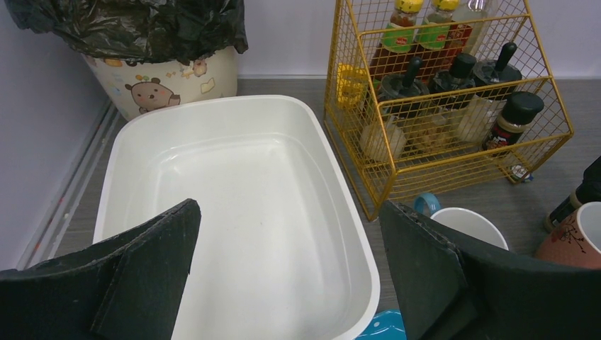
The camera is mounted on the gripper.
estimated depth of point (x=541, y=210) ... 45.1 cm.
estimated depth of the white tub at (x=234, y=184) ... 45.3 cm.
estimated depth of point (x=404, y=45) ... 40.2 cm.
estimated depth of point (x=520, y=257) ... 8.1 cm.
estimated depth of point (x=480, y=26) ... 40.7 cm.
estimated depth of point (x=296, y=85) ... 62.6 cm.
